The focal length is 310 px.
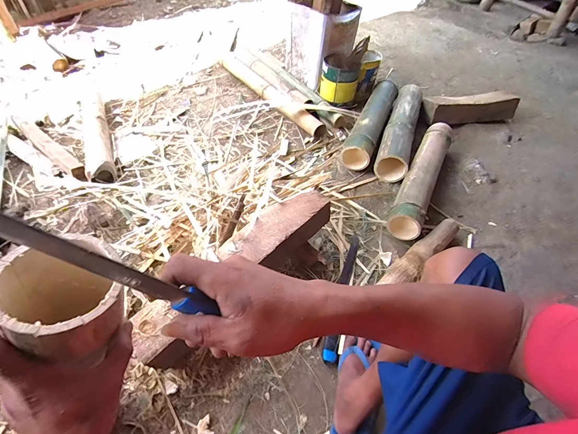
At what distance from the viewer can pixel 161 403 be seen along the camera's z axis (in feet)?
2.344

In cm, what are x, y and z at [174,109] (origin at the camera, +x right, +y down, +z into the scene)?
(-53.7, -50.3, 145.6)

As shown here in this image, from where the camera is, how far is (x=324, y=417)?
2.352 ft

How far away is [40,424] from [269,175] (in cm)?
88.5

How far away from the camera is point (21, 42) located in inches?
73.51

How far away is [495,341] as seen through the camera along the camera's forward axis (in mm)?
295

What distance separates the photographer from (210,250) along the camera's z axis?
0.776 meters

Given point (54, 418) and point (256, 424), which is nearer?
point (54, 418)

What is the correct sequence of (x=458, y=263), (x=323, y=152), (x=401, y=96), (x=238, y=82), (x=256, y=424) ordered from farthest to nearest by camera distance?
(x=238, y=82)
(x=401, y=96)
(x=323, y=152)
(x=256, y=424)
(x=458, y=263)

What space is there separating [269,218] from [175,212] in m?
0.310

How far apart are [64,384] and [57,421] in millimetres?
27

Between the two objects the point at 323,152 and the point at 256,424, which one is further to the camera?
the point at 323,152

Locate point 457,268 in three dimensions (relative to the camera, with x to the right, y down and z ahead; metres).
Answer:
(0.275, 0.084, 0.509)

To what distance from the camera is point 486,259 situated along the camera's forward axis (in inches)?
20.00

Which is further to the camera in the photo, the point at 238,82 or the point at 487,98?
the point at 238,82

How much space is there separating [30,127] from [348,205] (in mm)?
1396

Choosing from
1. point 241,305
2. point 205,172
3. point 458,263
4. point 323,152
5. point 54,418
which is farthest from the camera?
point 323,152

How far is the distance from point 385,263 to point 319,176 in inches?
15.77

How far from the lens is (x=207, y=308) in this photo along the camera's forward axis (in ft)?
0.780

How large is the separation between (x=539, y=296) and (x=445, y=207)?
0.386 meters

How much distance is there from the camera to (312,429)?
70.1 cm

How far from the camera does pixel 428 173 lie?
1.063 meters

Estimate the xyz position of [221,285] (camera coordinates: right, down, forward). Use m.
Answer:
(-0.049, 0.050, 0.229)
